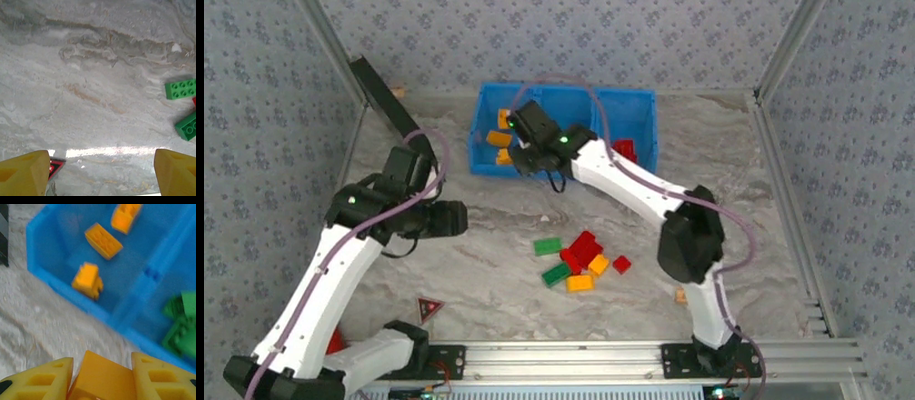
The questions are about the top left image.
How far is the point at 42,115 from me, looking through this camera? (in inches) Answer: 11.3 inches
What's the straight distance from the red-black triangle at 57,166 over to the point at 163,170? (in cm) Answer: 24.8 centimeters
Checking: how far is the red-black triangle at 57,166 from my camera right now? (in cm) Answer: 28.7 centimeters
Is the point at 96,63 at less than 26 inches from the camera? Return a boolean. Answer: True
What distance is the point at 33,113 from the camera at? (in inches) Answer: 11.2 inches
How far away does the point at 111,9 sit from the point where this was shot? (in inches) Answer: 11.5 inches
